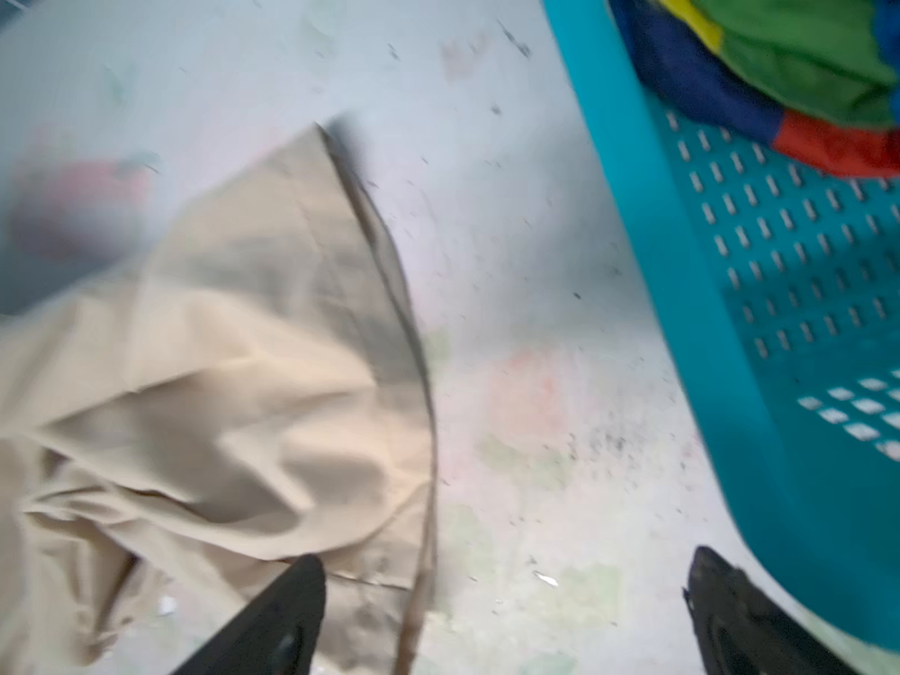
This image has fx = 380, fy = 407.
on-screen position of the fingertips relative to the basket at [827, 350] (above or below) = Below
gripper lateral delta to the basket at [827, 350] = Right by 5.4 inches
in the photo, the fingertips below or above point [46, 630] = Above
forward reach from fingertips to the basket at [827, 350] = 3.1 inches
